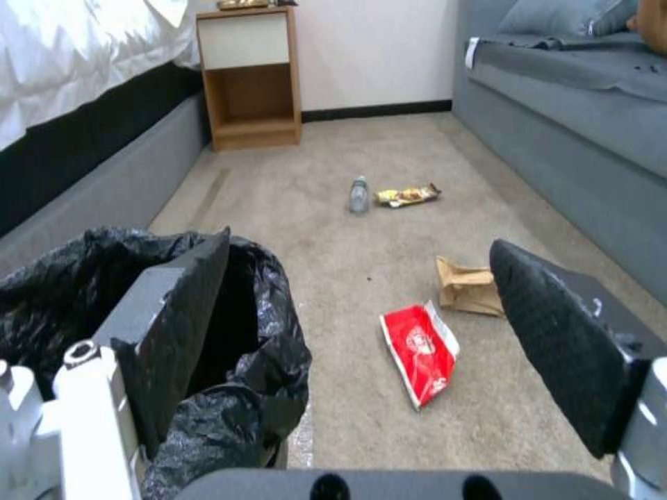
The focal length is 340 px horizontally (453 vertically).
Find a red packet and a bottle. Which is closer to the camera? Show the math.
Red packet: pixel (422, 344), depth ~ 59.5 cm
Bottle: pixel (360, 186), depth ~ 104.4 cm
Depths: 59.5 < 104.4
Closer to the camera: red packet
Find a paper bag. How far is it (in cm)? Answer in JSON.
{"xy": [469, 287], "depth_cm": 66.3}
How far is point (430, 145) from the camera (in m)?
1.493
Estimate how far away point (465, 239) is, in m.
0.912
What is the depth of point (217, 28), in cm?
140.3
